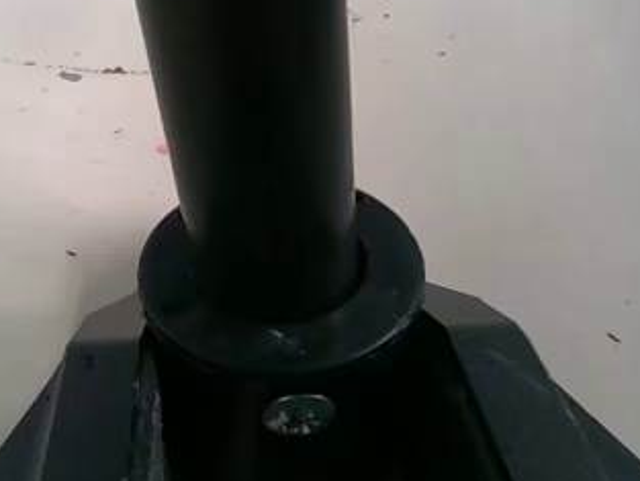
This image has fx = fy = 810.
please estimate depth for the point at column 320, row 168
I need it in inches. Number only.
2.7
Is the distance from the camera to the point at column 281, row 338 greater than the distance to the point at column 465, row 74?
no
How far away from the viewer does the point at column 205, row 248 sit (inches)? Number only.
2.9
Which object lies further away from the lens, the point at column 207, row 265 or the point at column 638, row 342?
point at column 638, row 342
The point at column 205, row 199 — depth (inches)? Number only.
2.8
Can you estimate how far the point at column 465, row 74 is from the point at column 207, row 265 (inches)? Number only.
3.6
